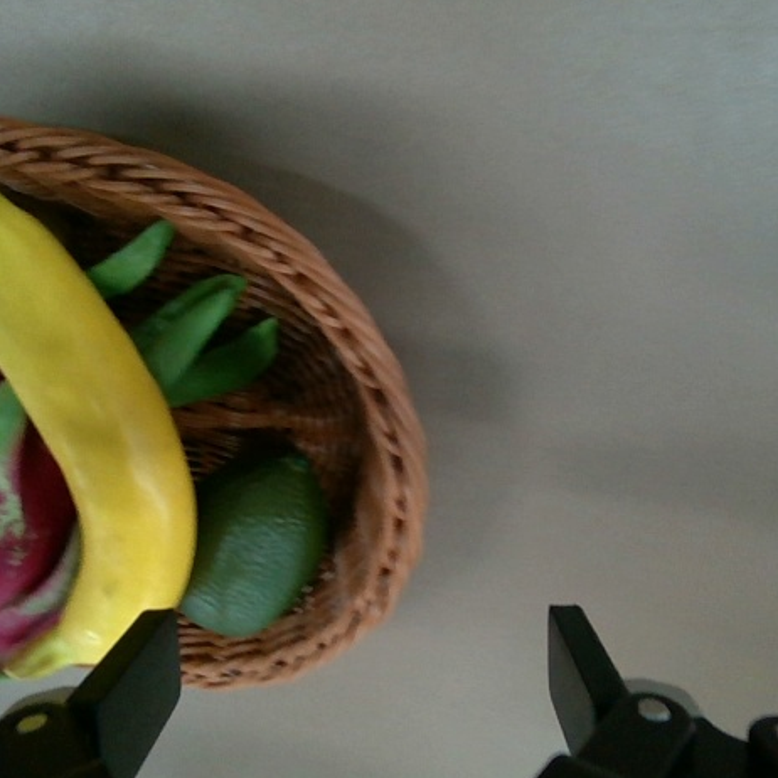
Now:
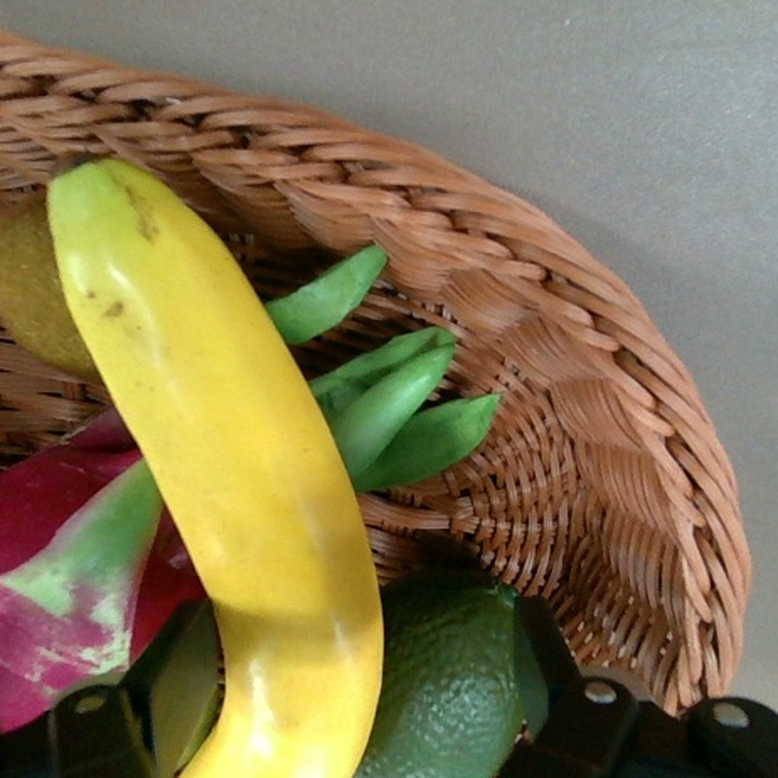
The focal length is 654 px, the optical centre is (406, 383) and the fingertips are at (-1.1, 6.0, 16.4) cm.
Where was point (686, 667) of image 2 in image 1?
[387, 486]
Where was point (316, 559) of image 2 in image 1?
[120, 424]
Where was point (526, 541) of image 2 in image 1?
[327, 430]
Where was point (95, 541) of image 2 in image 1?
out of view
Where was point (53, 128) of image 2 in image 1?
out of view
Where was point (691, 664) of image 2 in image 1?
[388, 483]
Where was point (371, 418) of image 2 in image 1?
[177, 341]
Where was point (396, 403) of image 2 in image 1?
[194, 328]
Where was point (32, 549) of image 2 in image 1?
out of view
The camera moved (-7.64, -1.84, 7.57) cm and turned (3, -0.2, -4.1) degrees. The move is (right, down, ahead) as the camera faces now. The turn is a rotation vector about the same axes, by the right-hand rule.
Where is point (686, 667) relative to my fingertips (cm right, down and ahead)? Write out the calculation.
Match in image 1: (387, 486)
Lens distortion: small
Without the rotation = (387, 486) rotated by (-3, 0.2, 4.1) degrees = (380, 520)
Disparity in x = 380 − 686 = -306 px
Pixels from centre = 380 − 406 = -26 px
Depth = (focal length × move right − pixels from centre × move ahead) ÷ disparity = (654 × (-7.64) − (-26) × 7.57) ÷ (-306) = (-4996.56 − (-196.82)) ÷ (-306) = -4799.74 ÷ (-306) = 15.7 cm
Right of the camera = (x − centre x) × depth ÷ focal length = (686 − 406) × 15.7 ÷ 654 = 6.7 cm
Down from the camera = (y − centre y) × depth ÷ focal length = (667 − 383) × 15.7 ÷ 654 = 6.8 cm
From the fingertips = (right, down, depth) − fingertips = (6.7, 6.8, 15.7) − (-1.1, 6.0, 16.4) = (7.8, 0.8, -0.7) cm
Between the fingers? no
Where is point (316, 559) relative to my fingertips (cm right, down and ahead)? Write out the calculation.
Match in image 1: (120, 424)
Lens distortion: small
Without the rotation = (120, 424) rotated by (-3, 0.2, 4.1) degrees = (118, 438)
Disparity in x = 118 − 316 = -198 px
Pixels from centre = 118 − 406 = -288 px
Depth = (focal length × move right − pixels from centre × move ahead) ÷ disparity = (654 × (-7.64) − (-288) × 7.57) ÷ (-198) = (-4996.56 − (-2180.16)) ÷ (-198) = -2816.4 ÷ (-198) = 14.2 cm
Right of the camera = (x − centre x) × depth ÷ focal length = (316 − 406) × 14.2 ÷ 654 = -2.0 cm
Down from the camera = (y − centre y) × depth ÷ focal length = (559 − 383) × 14.2 ÷ 654 = 3.8 cm
From the fingertips = (right, down, depth) − fingertips = (-2.0, 3.8, 14.2) − (-1.1, 6.0, 16.4) = (-0.9, -2.2, -2.2) cm
Between the fingers? no
